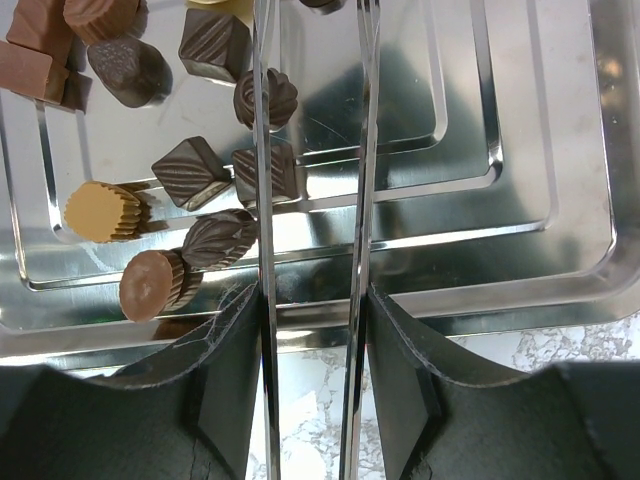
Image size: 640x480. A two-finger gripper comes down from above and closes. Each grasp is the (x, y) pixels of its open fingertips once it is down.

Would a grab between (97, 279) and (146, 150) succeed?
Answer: Yes

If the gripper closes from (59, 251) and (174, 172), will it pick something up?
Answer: No

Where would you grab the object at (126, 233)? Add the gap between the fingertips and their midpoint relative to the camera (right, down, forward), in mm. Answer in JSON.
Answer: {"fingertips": [[111, 264], [116, 163]], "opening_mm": 50, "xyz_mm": [-100, -13, 191]}

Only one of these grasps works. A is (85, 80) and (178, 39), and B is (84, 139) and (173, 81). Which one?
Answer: A

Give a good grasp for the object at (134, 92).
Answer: [[106, 119], [161, 26]]

